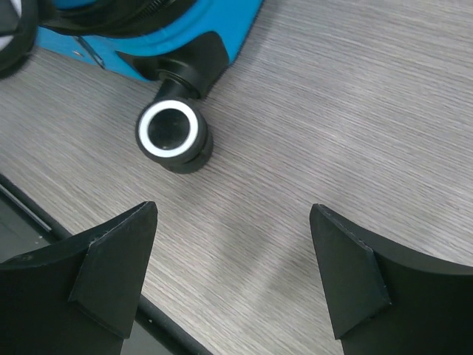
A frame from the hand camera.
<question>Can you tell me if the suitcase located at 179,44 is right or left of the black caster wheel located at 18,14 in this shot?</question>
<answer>Right.</answer>
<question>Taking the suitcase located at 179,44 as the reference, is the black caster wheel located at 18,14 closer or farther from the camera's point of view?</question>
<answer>Closer.</answer>
